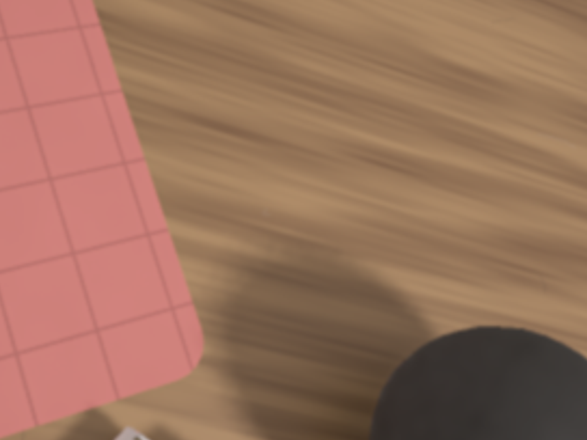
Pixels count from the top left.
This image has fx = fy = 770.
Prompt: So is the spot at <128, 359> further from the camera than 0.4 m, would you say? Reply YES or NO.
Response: NO.

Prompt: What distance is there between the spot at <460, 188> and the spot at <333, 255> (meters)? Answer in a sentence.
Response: It's about 0.057 m.

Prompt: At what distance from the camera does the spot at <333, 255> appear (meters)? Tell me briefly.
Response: Roughly 0.249 m from the viewpoint.

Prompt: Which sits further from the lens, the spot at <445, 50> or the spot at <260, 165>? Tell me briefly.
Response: Looks like the spot at <445, 50>.

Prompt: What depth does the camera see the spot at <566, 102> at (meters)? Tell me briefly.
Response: Close to 0.311 m.

